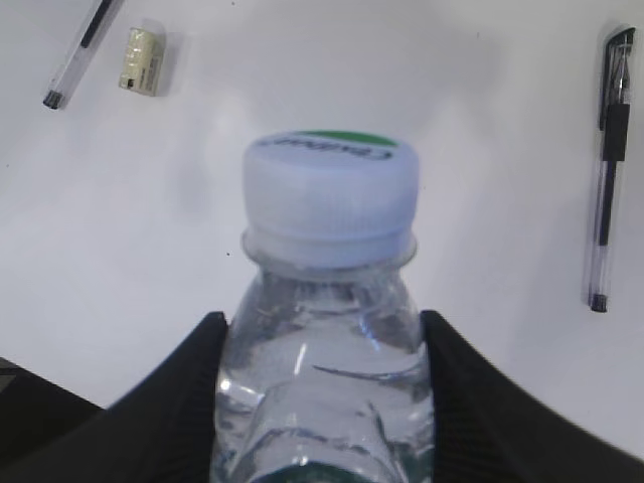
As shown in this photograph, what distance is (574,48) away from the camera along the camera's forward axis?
0.865ft

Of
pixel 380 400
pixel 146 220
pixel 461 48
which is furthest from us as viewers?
pixel 146 220

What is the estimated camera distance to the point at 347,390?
0.095 m

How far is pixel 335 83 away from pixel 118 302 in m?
0.184

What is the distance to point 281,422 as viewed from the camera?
94 mm

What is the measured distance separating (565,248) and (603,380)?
0.080 m

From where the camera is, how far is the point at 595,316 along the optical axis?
280mm

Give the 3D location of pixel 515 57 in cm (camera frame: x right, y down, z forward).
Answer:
(10.3, -8.8, 26.6)

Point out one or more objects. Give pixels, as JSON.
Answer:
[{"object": "clear bottle", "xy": [326, 372]}]

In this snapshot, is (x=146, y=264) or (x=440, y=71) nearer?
(x=440, y=71)

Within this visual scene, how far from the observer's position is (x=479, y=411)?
0.077 meters

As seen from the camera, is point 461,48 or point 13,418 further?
point 13,418

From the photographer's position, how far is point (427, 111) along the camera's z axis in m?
0.273

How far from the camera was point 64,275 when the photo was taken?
30.2 cm

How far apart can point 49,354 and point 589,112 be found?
1.134 feet

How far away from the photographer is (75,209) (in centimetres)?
29.6

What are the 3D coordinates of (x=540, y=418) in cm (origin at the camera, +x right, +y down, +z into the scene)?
(3.2, 2.9, 7.4)

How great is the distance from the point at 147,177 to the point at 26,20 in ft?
0.366
